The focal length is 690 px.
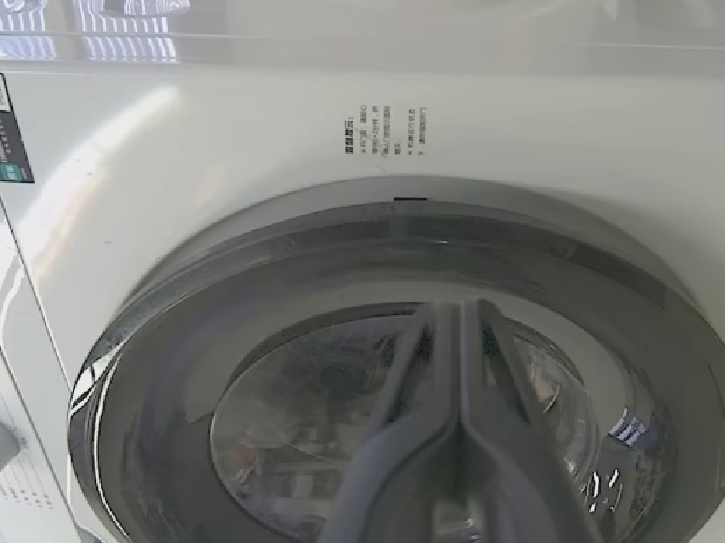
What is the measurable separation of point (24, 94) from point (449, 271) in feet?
0.77

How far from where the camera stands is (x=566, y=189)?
0.36 meters

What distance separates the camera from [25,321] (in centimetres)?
45.3

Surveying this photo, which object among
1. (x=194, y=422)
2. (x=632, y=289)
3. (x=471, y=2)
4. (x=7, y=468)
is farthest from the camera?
(x=7, y=468)

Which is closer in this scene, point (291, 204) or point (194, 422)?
point (291, 204)

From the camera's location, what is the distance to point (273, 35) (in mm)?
360

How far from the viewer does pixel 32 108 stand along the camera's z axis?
35.9 cm

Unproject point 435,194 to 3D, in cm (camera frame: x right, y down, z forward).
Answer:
(3.8, -3.9, 34.8)

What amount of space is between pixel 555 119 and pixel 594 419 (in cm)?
21.6

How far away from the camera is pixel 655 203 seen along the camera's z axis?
0.37 m

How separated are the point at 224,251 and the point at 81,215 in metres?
0.09

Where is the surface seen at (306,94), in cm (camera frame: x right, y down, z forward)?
(-2.8, -8.9, 34.1)

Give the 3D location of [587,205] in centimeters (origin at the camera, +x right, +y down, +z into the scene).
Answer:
(12.6, -3.6, 36.9)

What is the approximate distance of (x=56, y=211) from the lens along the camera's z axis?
39.6 cm

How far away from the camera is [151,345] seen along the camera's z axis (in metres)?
0.40

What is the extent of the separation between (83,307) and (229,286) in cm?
12.0

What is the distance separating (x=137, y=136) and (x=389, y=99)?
0.13 m

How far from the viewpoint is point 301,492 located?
0.54 m

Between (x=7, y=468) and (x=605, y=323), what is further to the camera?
(x=7, y=468)

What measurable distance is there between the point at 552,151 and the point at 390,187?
8.8cm

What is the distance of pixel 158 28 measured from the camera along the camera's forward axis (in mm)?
375

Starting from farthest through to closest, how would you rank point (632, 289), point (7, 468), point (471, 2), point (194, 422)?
1. point (7, 468)
2. point (194, 422)
3. point (471, 2)
4. point (632, 289)

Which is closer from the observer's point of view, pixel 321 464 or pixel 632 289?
pixel 632 289
